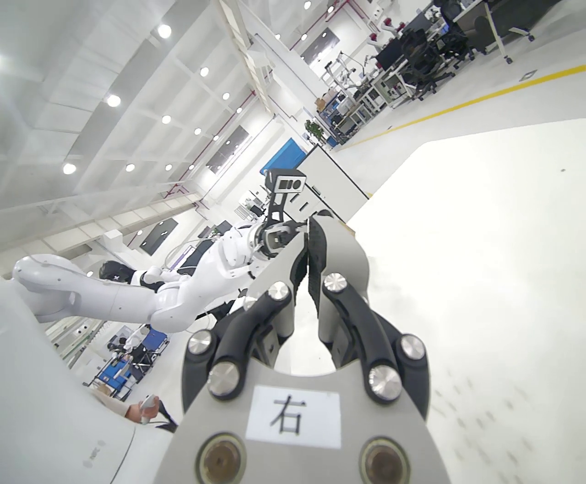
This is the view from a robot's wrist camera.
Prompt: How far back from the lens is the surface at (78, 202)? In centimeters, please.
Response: The surface at (78, 202) sits about 384.2 centimeters away.

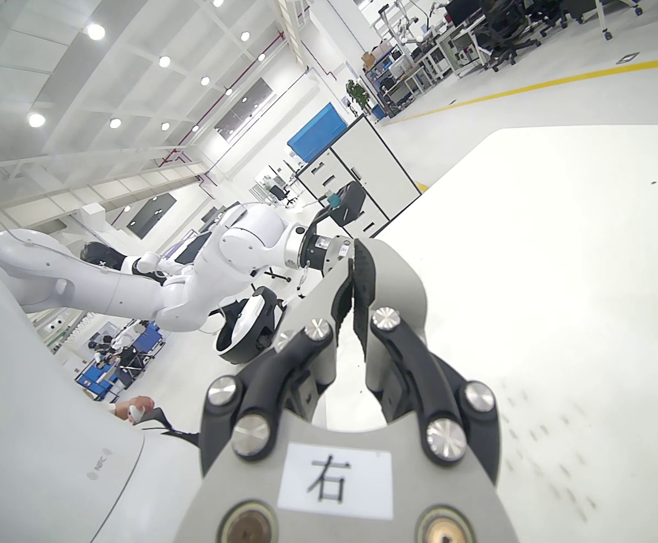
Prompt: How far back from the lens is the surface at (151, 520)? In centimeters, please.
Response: The surface at (151, 520) sits about 30.6 centimeters away.

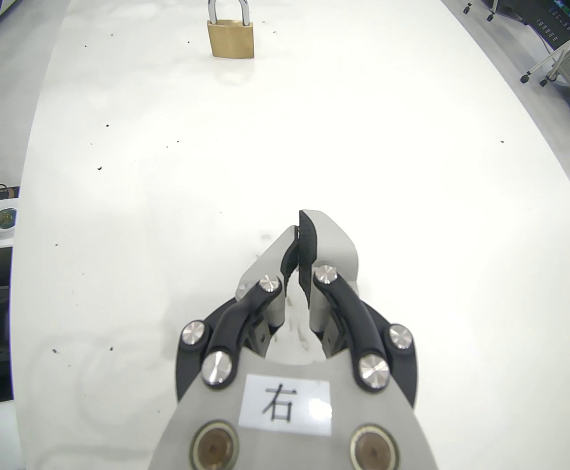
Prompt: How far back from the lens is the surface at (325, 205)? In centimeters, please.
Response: The surface at (325, 205) sits about 17.7 centimeters away.

